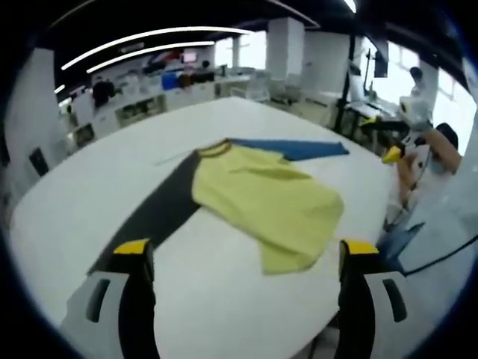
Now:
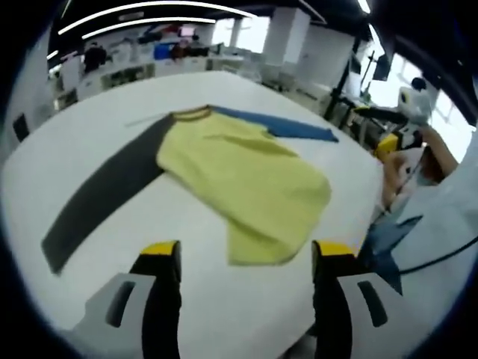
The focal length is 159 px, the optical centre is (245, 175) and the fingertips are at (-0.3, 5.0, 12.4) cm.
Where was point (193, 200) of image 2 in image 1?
[229, 229]
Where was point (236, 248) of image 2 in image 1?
[267, 262]
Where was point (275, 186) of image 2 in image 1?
[295, 208]
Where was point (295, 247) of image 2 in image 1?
[314, 256]
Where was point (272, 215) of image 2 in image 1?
[294, 232]
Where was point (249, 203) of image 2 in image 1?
[275, 225]
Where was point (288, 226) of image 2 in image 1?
[308, 240]
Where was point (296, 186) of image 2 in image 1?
[313, 205]
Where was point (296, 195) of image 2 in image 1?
[313, 213]
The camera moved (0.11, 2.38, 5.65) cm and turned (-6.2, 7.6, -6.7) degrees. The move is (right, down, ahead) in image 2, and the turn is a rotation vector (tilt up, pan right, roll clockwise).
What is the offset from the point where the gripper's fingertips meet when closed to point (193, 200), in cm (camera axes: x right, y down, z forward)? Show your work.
In image 1: (229, 229)
Lens distortion: too large to triangulate
Depth ≈ 23.0 cm
Right of the camera ≈ -7.8 cm
Down from the camera ≈ 3.9 cm
Offset = (right, down, depth) - fingertips = (-7.8, 3.9, 23.0) - (-0.3, 5.0, 12.4) = (-7.5, -1.1, 10.6) cm
Between the fingers? no
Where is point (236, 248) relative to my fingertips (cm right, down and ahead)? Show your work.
In image 1: (267, 262)
Lens distortion: too large to triangulate
Depth ≈ 18.9 cm
Right of the camera ≈ -1.1 cm
Down from the camera ≈ 9.4 cm
Offset = (right, down, depth) - fingertips = (-1.1, 9.4, 18.9) - (-0.3, 5.0, 12.4) = (-0.8, 4.4, 6.5) cm
Between the fingers? no
